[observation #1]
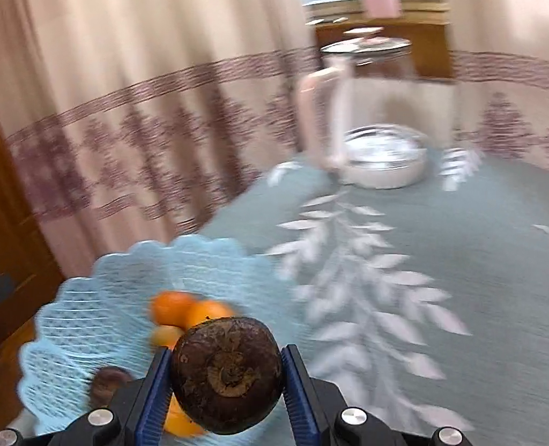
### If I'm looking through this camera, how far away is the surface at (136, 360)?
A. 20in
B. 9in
B.

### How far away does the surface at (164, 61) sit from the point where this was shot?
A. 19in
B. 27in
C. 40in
B.

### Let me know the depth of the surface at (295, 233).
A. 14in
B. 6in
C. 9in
A.

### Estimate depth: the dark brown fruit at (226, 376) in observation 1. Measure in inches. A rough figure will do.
4in

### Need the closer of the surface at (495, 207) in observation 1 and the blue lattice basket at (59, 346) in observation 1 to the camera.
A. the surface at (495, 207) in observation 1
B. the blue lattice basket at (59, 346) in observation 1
B.

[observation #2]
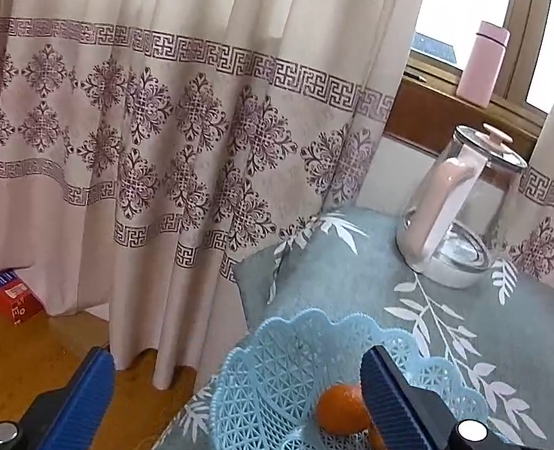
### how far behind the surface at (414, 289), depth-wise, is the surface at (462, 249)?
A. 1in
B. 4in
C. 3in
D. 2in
C.

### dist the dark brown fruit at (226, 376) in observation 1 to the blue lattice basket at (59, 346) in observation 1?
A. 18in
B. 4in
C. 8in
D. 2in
C.

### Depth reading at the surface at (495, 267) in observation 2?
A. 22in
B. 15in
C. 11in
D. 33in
A.

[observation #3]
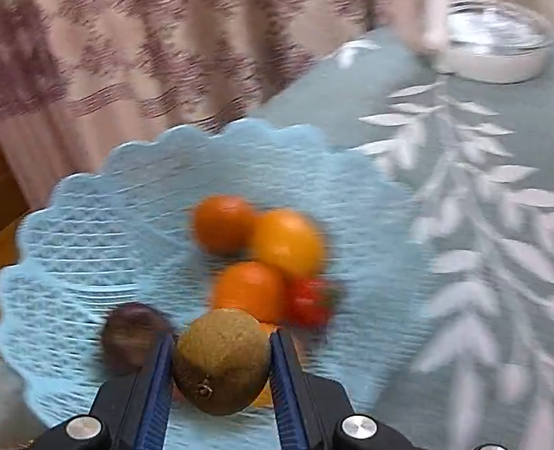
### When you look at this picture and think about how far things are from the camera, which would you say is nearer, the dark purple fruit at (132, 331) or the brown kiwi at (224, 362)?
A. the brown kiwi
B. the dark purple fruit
A.

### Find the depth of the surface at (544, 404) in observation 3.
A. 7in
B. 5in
A.

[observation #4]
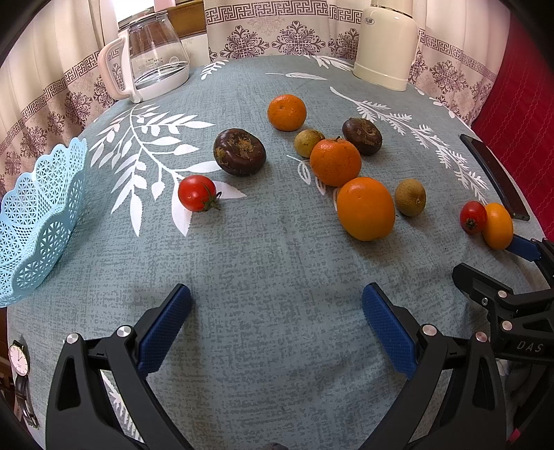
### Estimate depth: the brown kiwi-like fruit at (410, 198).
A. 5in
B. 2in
A.

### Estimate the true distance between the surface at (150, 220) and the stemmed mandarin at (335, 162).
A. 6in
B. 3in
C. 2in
A.

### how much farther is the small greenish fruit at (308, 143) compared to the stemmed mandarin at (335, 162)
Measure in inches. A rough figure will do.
1in

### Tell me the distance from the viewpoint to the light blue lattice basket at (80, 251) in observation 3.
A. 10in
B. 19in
A.

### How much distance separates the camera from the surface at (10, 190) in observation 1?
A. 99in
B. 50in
B.

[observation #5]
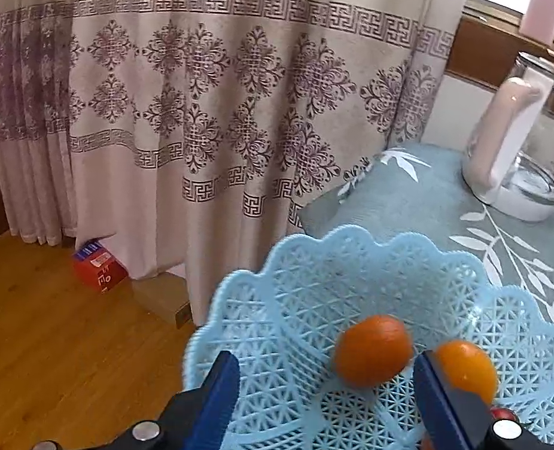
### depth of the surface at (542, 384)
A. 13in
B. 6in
B.

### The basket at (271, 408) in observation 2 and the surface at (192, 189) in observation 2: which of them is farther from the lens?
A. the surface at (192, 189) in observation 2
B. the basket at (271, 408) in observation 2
A.

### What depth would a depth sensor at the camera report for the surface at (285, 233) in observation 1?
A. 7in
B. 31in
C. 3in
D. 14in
D.

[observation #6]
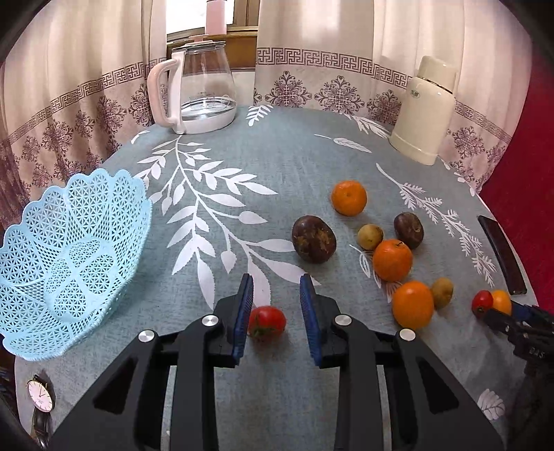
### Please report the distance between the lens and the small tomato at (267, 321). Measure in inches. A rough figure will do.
5in

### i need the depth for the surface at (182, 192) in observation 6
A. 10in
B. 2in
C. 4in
A.

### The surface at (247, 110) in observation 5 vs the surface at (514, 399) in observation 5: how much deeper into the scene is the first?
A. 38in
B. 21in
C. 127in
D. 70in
B.

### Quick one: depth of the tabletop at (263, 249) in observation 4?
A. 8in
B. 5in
B.

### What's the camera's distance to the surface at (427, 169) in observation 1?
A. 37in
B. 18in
B.

